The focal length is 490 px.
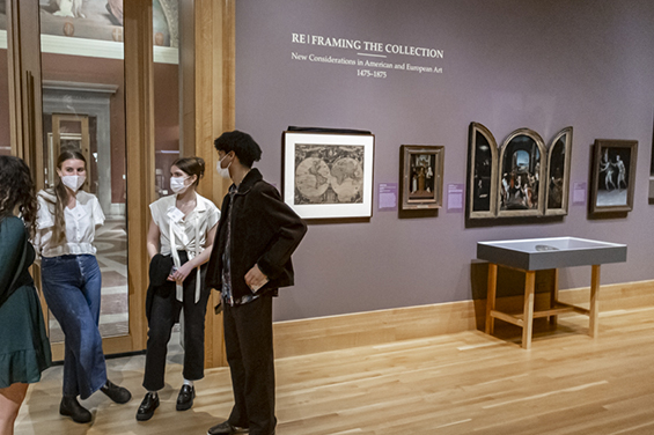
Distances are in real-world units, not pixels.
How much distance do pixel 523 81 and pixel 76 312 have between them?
5.20 metres

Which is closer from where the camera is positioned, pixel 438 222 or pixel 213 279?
pixel 213 279

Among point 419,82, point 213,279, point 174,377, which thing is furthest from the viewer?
point 419,82

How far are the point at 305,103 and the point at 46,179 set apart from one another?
241 centimetres

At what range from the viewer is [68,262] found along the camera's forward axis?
3.28 m

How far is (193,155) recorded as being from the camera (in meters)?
4.26

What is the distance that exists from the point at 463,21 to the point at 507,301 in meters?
3.20

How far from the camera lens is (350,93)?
4.85 metres

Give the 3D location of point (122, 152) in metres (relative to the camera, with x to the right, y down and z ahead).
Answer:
(-1.94, -0.62, 4.52)

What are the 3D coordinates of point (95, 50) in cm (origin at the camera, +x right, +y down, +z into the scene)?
(-228, -165, 466)

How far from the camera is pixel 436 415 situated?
3708 millimetres

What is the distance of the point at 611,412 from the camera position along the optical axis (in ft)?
12.8

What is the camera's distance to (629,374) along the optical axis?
4694 millimetres

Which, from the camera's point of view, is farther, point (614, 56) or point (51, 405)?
point (614, 56)

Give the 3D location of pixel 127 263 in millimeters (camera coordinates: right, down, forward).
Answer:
(-1894, 433, 4559)

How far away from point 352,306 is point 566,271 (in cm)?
300

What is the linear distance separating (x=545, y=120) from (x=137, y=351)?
17.1 feet

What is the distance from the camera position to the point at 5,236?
2.15 m

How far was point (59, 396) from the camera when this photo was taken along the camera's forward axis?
376cm

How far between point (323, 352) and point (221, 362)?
1020 millimetres

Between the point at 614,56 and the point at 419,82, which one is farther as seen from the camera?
the point at 614,56

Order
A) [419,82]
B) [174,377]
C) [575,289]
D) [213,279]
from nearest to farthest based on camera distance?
[213,279]
[174,377]
[419,82]
[575,289]

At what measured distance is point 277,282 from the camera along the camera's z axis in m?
2.98
